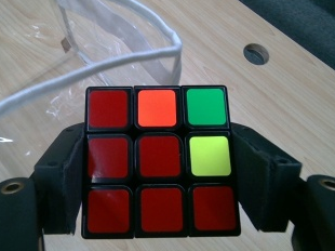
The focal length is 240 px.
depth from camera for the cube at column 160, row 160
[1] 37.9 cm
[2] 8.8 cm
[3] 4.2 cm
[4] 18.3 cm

2

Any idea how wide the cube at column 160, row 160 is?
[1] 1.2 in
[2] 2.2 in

2

